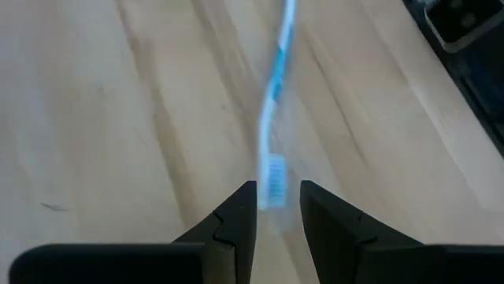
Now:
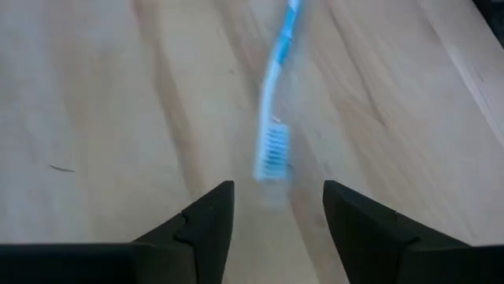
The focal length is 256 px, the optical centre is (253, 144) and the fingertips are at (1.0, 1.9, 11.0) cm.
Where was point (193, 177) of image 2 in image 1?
[187, 209]
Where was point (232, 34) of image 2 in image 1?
[224, 71]
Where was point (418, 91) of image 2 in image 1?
[391, 126]
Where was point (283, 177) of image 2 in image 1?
[281, 205]
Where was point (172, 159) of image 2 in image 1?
[168, 192]
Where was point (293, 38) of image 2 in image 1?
[282, 77]
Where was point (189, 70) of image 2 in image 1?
[183, 106]
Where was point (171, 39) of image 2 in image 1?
[166, 76]
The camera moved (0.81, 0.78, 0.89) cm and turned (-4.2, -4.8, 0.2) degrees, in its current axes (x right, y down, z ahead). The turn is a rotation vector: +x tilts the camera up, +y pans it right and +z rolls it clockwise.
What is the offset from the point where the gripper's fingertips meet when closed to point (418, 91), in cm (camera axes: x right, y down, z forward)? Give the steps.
Match in image 1: (391, 126)
Lens distortion: small
Corrected for the turn = (391, 126) rotated by (4.2, 4.8, -0.2) degrees = (421, 105)
Parallax in y = 105 - 91 = 14 px
Pixels from centre = 105 - 144 = -39 px
Depth = (focal length * move down - pixels from centre * move ahead) / parallax = (256 * 0.78 - (-39) * 0.89) / 14 = (199.68 - (-34.71)) / 14 = 234.39 / 14 = 16.7 cm
Right of the camera = (x - centre x) * depth / focal length = (418 - 253) * 16.7 / 256 = 10.8 cm
Down from the camera = (y - centre y) * depth / focal length = (91 - 144) * 16.7 / 256 = -3.5 cm
Offset = (right, down, depth) - fingertips = (10.8, -3.5, 16.7) - (1.0, 1.9, 11.0) = (9.8, -5.4, 5.7) cm
Would closing now pinch that exact spot? no
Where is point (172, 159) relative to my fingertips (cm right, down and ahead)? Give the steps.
Match in image 1: (168, 192)
Lens distortion: small
Corrected for the turn = (168, 192) rotated by (4.2, 4.8, -0.2) degrees = (192, 172)
Parallax in x = 192 - 172 = 20 px
Pixels from centre = 192 - 253 = -61 px
Depth = (focal length * move right - pixels from centre * move ahead) / parallax = (256 * 0.81 - (-61) * 0.89) / 20 = (207.36 - (-54.29)) / 20 = 261.65 / 20 = 13.1 cm
Right of the camera = (x - centre x) * depth / focal length = (172 - 253) * 13.1 / 256 = -4.1 cm
Down from the camera = (y - centre y) * depth / focal length = (159 - 144) * 13.1 / 256 = 0.8 cm
Offset = (right, down, depth) - fingertips = (-4.1, 0.8, 13.1) - (1.0, 1.9, 11.0) = (-5.1, -1.1, 2.1) cm
Would closing now pinch that exact spot? no
